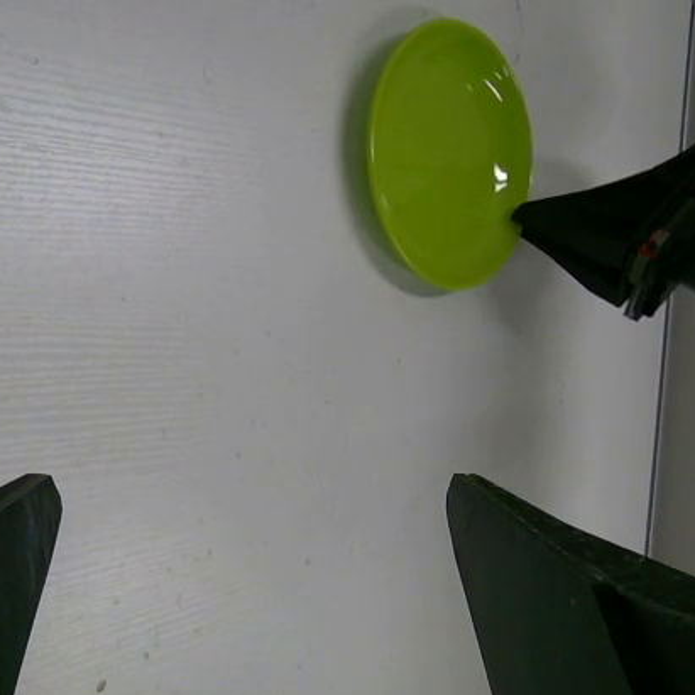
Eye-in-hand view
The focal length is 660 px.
Q: On which side, left or right, of the fingers is the lime green plate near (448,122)? Use a full sentence.
A: In the photo, the lime green plate is found to the right of the gripper.
Q: Robot, how far forward along the gripper's axis is the lime green plate from your fingertips (centimeters)? Roughly is fine. Use a full sentence.
A: The forward offset of the lime green plate from the gripper's fingertips along the gripper's pointing direction is 30 centimeters.
